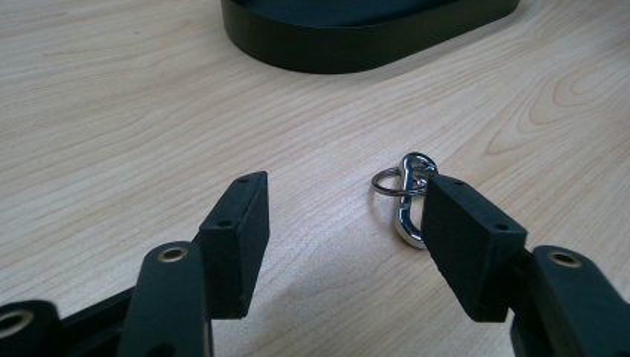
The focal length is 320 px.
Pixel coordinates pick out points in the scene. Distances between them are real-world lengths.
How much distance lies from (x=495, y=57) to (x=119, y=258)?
0.876 feet

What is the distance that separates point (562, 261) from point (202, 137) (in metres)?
0.16

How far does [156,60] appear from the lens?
8.44 inches

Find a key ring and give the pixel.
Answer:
(407, 197)

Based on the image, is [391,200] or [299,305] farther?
[391,200]

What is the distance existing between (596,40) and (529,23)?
5.1 cm

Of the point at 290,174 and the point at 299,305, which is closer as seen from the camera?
the point at 299,305

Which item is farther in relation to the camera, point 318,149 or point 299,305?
point 318,149

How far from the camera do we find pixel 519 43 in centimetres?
25.2

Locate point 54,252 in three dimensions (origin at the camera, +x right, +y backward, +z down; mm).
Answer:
(-104, -127, 29)

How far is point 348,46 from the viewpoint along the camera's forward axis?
0.20 metres

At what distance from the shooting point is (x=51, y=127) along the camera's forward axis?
0.17 metres

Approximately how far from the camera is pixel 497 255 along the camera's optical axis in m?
0.07

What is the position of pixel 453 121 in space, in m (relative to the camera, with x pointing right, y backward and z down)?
(0.081, -0.189, -0.034)

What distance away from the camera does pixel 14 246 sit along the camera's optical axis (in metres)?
0.13

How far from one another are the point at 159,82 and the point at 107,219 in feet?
0.33

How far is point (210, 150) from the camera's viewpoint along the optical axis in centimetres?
16.5

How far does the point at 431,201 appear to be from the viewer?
0.09 meters
